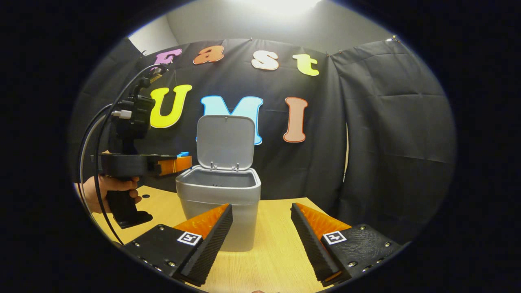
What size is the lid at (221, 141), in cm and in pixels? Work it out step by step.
Physical span ≈ 19.3 cm
Edges: (196, 141), (254, 143)
Span in pixels = √((254 − 196)² + (143 − 141)²) = 58 px
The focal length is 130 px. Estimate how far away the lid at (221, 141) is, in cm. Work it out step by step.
Depth = focal length × physical span ÷ span in pixels = 130 × 19.3 ÷ 58 = 43.3 cm
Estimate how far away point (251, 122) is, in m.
0.406
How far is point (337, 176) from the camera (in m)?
0.769
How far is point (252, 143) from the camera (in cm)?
42.4
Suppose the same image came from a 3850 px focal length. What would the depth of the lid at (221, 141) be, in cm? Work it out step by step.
Depth = focal length × physical span ÷ span in pixels = 3850 × 19.3 ÷ 58 = 1281.1 cm
